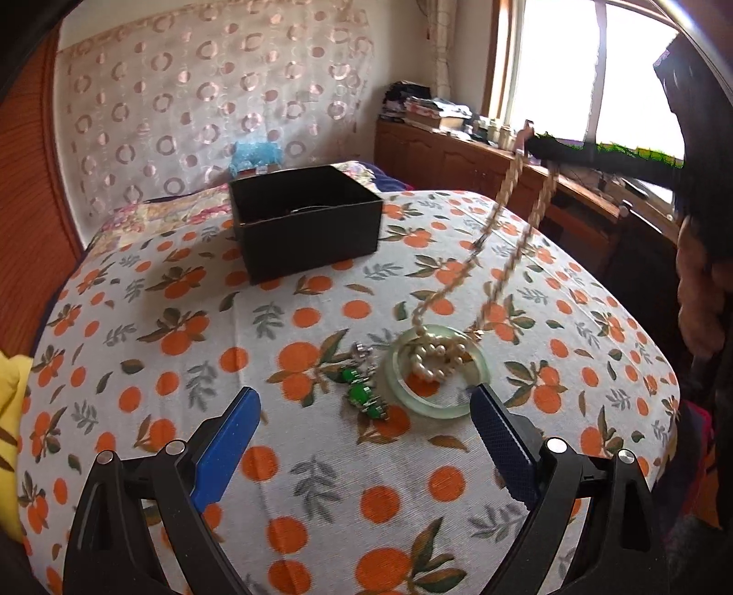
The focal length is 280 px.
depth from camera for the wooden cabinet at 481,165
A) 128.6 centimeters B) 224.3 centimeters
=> A)
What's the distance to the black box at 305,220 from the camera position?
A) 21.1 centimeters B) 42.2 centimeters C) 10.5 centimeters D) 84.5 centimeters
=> A)
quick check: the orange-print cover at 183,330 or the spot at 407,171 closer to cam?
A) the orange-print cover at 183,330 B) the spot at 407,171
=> A)
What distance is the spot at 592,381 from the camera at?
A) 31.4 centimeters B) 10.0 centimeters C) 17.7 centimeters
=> C)
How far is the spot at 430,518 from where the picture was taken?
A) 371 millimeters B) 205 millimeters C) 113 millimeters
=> C)
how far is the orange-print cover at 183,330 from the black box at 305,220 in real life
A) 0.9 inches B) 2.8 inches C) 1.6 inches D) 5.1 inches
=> D)
